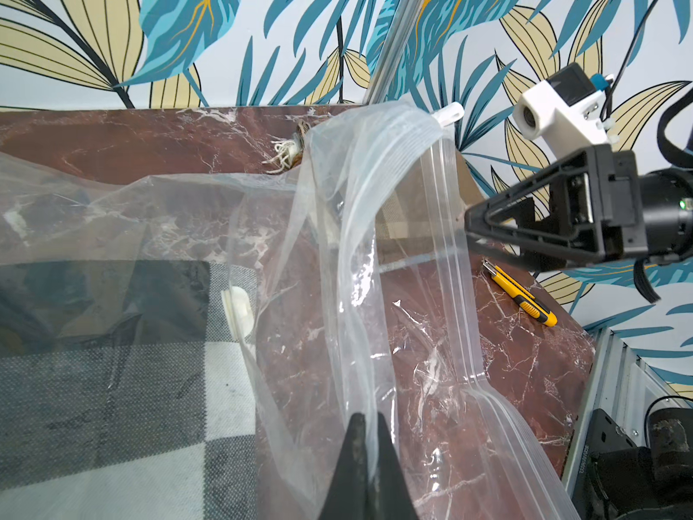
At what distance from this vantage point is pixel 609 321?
22.01 inches

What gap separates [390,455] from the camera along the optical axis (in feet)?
0.242

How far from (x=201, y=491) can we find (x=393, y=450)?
0.731ft

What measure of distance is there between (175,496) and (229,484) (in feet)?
0.117

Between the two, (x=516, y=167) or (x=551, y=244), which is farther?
(x=516, y=167)

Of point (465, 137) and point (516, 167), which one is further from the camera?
point (465, 137)

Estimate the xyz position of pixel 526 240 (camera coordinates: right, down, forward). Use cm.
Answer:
(11.9, -1.2, 18.4)

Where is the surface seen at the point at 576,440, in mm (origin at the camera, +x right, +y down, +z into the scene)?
(318, 232, 380)

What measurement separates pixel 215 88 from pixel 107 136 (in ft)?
0.649

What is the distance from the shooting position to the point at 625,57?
42.2 cm

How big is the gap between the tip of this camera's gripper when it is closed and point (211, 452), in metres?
0.205

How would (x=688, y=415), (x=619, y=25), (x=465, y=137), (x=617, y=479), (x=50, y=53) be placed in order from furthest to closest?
(x=465, y=137)
(x=619, y=25)
(x=50, y=53)
(x=617, y=479)
(x=688, y=415)

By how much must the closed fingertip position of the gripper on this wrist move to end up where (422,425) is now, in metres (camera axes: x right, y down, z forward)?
(0.079, 0.121, 0.222)

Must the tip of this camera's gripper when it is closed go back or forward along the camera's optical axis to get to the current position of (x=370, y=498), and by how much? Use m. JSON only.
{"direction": "back", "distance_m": 0.029}

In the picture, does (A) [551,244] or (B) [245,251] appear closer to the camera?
(A) [551,244]

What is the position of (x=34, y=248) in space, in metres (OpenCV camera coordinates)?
(-0.286, -0.010, 0.290)

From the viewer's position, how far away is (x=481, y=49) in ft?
1.848

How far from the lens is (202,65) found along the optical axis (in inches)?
19.03

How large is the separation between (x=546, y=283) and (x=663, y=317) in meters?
0.192

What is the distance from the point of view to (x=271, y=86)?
1.915 ft

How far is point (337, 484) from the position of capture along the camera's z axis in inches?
2.63

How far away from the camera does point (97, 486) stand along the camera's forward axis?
0.215 metres

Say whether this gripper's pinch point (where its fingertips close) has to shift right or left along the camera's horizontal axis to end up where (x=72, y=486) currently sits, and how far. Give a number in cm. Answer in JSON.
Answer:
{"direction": "left", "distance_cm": 19.2}

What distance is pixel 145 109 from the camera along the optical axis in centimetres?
44.8

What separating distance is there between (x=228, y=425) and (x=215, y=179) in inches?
11.46

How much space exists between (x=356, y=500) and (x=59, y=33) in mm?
545

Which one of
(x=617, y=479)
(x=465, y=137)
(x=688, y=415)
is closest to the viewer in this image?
(x=688, y=415)
